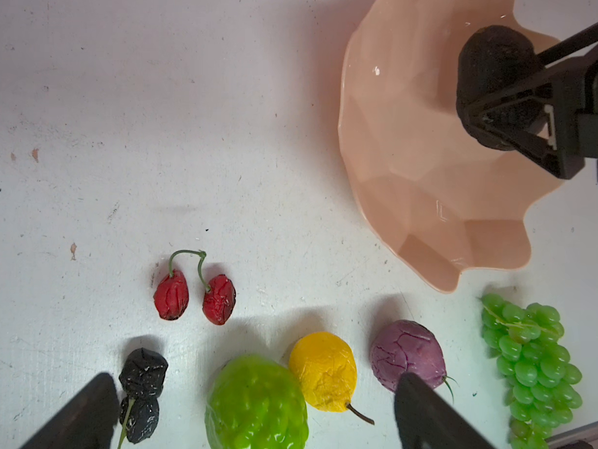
Hand placement for shoving the wrinkled yellow fruit at (322, 364) away from the gripper: right or left side of it, from the camera's view?
A: left
B: right

A

Suppose the picture is rotated 180 degrees. Which side of the gripper would the wrinkled yellow fruit at (322, 364) then be on, right or left?
A: right
B: left

B

